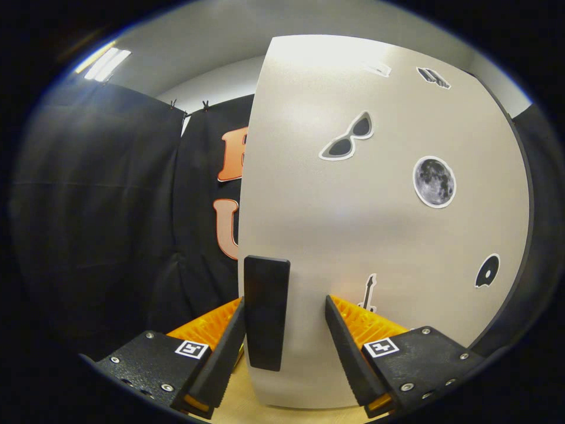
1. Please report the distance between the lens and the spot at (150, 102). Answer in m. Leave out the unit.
0.785
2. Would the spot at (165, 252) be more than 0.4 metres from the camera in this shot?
Yes
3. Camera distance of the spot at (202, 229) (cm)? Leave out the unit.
88.7
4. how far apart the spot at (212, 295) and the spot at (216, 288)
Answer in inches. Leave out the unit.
2.1
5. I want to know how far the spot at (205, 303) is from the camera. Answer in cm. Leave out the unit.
81.7
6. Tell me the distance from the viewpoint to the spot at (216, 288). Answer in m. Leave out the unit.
0.833
